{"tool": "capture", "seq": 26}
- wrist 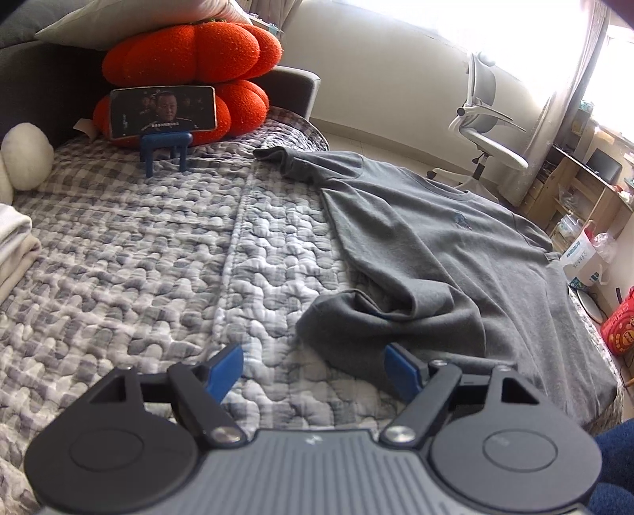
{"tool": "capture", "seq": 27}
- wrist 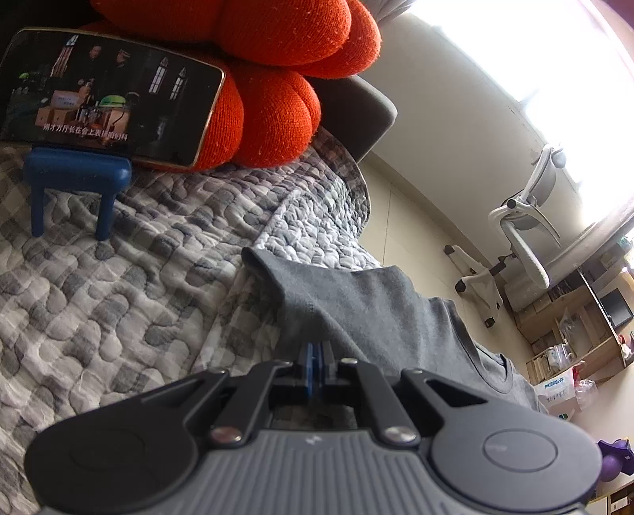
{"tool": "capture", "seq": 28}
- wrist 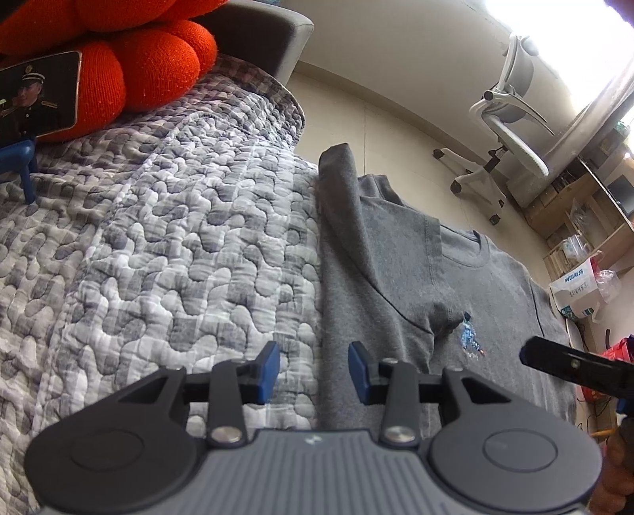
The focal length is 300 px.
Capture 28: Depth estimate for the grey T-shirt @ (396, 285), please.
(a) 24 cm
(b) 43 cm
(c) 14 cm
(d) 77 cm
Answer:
a
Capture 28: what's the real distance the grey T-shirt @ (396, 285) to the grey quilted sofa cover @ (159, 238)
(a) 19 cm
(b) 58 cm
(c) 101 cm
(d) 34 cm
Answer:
a
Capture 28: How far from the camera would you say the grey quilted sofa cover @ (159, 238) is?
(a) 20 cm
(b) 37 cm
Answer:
a
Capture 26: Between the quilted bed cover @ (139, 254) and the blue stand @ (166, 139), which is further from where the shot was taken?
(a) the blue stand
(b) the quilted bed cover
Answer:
a
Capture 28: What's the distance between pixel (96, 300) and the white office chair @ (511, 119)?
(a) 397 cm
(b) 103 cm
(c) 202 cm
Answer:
c
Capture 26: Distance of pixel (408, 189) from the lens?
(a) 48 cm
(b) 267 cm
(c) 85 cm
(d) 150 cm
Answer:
a
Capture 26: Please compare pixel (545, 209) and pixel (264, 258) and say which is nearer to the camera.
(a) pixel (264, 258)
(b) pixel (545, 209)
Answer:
a
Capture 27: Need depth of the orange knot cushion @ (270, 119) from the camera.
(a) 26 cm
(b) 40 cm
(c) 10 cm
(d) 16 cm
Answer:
a
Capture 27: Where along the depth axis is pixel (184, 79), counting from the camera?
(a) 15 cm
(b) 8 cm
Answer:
a
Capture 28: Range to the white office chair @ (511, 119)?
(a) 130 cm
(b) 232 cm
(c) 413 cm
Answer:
a
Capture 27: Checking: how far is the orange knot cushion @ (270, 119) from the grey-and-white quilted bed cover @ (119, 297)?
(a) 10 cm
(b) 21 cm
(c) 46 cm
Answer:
b
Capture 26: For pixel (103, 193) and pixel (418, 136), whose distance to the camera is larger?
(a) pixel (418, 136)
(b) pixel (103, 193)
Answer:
a
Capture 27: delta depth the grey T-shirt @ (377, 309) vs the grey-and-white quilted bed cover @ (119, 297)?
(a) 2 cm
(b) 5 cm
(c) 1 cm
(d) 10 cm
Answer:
d
